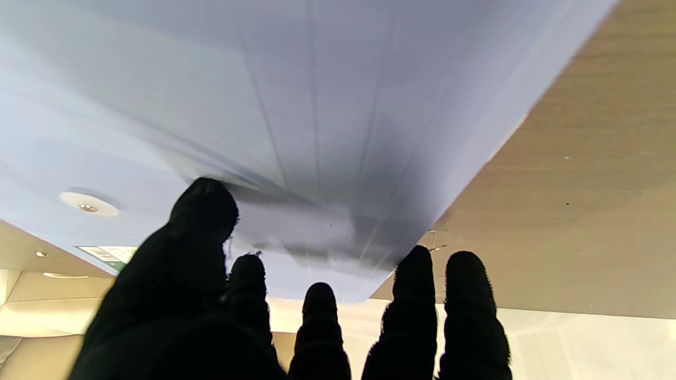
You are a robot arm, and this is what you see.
What's the distance to the spot at pixel (x=565, y=69) from the camera position? A rough figure will do.
7 cm
How much distance lies between the spot at pixel (x=601, y=168) and the spot at pixel (x=110, y=148), point to point? A rough figure will do.
19 cm
depth from camera for the spot at pixel (x=469, y=227)
A rough figure will do.
17 cm
what is distance of the spot at pixel (x=110, y=148) to the camera
A rough figure will do.
11 cm
